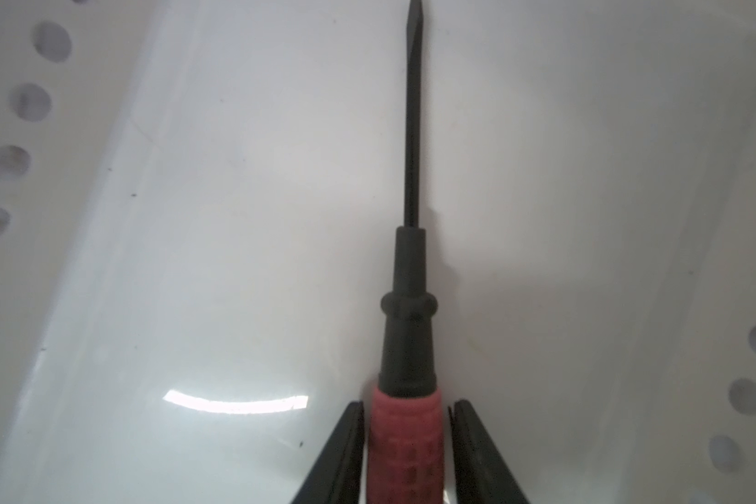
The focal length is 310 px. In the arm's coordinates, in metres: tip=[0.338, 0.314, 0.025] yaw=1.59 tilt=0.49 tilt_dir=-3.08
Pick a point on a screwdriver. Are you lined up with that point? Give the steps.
Screwdriver: at (405, 436)
Where the gripper would land: (405, 417)
Gap right in the image ≈ 0.000 m
Gap up in the image ≈ 0.003 m
Image right, in the arm's axes = (cos(yaw), sin(yaw)) = (cos(1.59), sin(1.59)) = (-0.019, 1.000)
Image up, in the arm's axes = (-sin(yaw), cos(yaw)) = (-1.000, -0.019)
Move = gap right * image right + gap up * image up = 0.000 * (-0.019, 1.000) + 0.003 * (-1.000, -0.019) = (-0.003, 0.000) m
New position = tip + move = (0.338, 0.314) + (-0.003, 0.000) = (0.335, 0.314) m
Distance to move = sqrt((-0.003)^2 + 0.000^2) = 0.003 m
Lined up (within 0.02 m)? 0.003 < 0.02, so yes
